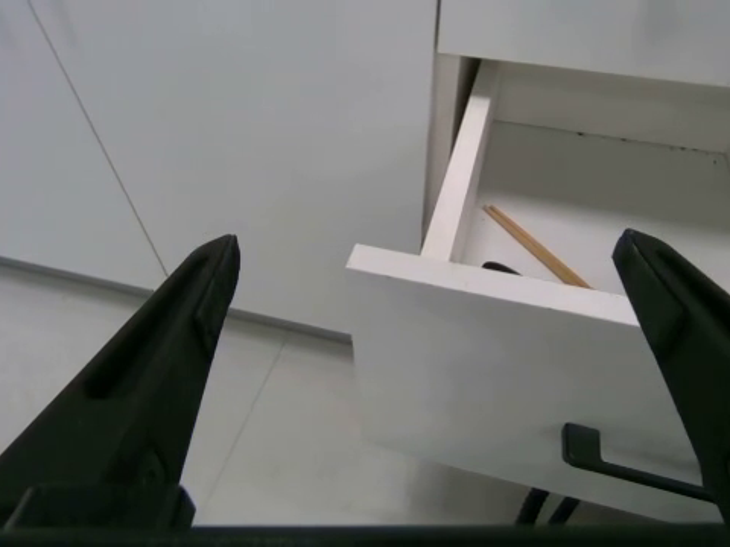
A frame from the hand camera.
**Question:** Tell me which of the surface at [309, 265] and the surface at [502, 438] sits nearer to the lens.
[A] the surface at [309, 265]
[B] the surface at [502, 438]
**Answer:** [B] the surface at [502, 438]

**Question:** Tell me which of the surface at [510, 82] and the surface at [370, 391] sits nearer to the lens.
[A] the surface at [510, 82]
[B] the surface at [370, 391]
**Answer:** [B] the surface at [370, 391]

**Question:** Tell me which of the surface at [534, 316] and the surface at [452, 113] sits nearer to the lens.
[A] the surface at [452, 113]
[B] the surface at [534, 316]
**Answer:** [B] the surface at [534, 316]

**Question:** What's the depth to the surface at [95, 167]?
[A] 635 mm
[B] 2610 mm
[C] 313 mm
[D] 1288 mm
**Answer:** [A] 635 mm

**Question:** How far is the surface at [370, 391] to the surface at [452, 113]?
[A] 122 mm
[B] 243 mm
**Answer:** [B] 243 mm

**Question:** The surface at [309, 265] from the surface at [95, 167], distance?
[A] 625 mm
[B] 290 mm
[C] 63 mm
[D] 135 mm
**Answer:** [B] 290 mm

